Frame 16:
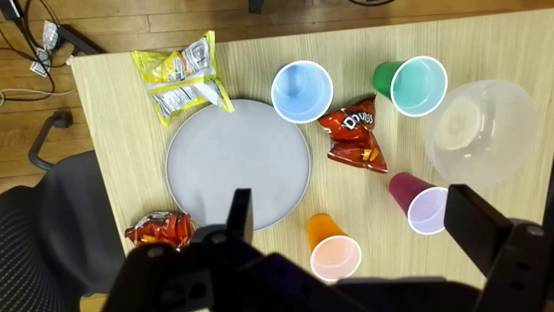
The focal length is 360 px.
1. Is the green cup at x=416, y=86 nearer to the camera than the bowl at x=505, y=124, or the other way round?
The green cup.
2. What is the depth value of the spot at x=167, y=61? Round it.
57 cm.
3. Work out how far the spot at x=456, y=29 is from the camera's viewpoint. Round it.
65 cm.
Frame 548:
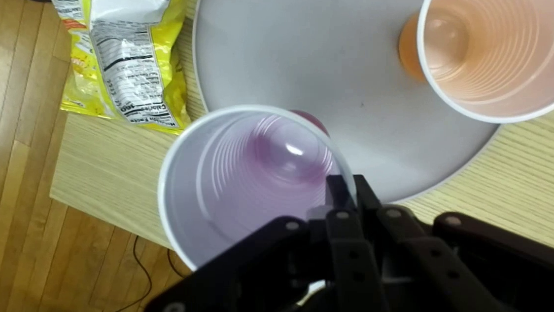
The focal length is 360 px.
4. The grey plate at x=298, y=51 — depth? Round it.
31 cm.
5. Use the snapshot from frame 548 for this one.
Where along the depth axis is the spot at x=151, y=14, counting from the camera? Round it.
25 cm.
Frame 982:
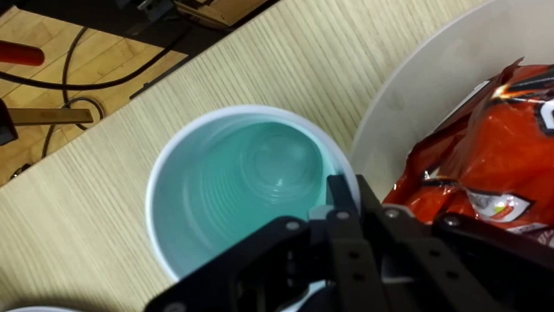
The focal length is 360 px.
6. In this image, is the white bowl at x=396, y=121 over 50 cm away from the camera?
No.
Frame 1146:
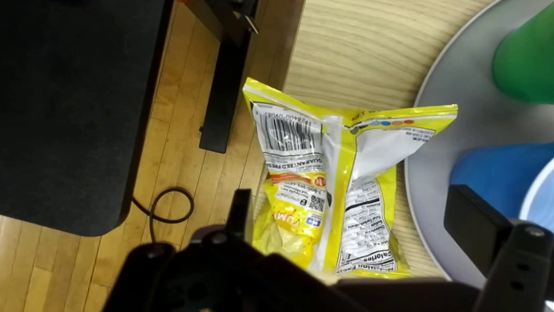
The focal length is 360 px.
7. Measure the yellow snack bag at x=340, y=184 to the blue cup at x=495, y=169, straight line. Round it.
9 cm.
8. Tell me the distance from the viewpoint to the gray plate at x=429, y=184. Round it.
28 cm.
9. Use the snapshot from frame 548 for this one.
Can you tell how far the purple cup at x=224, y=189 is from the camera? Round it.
21 cm.
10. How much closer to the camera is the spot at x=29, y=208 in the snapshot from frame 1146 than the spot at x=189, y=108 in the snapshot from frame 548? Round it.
10 cm.
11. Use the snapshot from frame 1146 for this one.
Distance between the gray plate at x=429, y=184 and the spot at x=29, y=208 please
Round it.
28 cm.
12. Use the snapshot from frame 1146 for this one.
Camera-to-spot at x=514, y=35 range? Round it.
24 cm.
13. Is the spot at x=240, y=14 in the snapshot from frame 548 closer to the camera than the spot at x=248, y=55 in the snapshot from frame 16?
Yes.
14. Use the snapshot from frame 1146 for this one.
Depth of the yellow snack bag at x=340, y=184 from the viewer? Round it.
21 cm.
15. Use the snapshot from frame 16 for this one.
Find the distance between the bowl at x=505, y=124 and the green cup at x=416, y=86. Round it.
25 cm.
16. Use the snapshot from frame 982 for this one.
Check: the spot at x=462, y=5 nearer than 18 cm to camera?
No.
